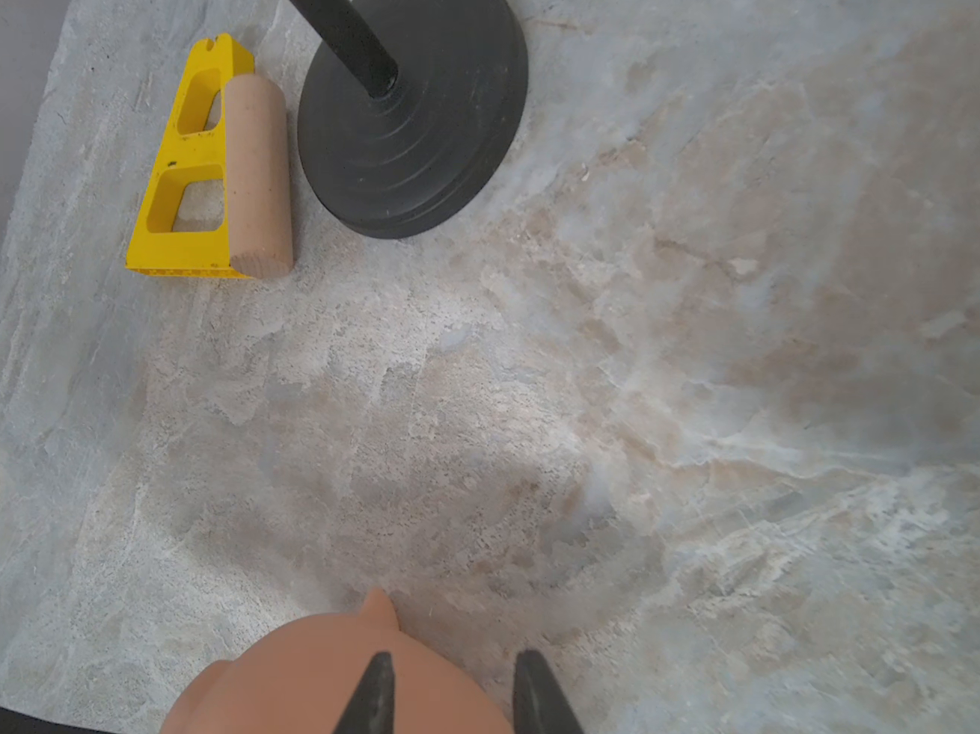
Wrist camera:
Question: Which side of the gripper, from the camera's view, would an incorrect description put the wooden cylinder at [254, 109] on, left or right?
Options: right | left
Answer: right

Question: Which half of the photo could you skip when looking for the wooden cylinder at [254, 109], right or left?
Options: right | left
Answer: right

